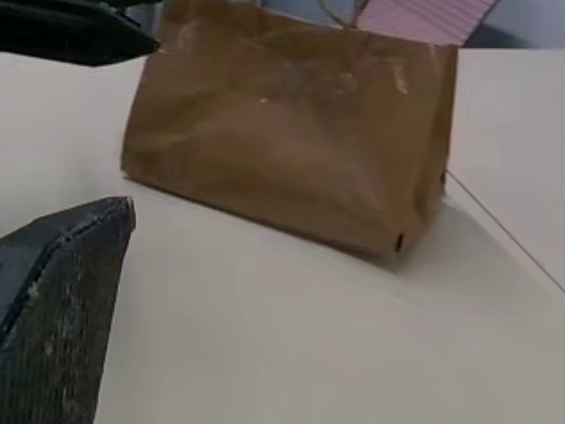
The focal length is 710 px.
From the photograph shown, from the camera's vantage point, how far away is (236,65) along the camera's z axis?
43.0 cm

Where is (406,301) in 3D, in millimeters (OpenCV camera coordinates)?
(67, 48, 383)

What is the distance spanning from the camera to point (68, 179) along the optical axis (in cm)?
46.0

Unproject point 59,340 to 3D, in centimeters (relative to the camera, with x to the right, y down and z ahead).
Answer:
(-2.4, 1.4, 7.7)

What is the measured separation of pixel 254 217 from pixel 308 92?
0.275ft

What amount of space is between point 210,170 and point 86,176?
0.087 metres

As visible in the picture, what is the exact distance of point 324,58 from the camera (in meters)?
0.411

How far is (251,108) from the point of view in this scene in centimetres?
42.9

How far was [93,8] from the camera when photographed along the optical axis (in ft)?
0.930

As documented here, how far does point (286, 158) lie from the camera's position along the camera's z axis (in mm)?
423

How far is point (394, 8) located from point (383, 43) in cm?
77.6

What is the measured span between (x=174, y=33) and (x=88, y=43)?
0.514ft

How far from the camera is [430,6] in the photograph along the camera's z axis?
104.2 cm

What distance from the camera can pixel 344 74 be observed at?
0.407 metres

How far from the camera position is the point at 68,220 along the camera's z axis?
0.086 meters

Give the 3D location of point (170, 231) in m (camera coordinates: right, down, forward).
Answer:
(-0.066, 0.011, 0.422)

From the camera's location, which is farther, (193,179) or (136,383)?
(193,179)

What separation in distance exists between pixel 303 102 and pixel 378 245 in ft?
0.314

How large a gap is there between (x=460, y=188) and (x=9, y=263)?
0.448 m
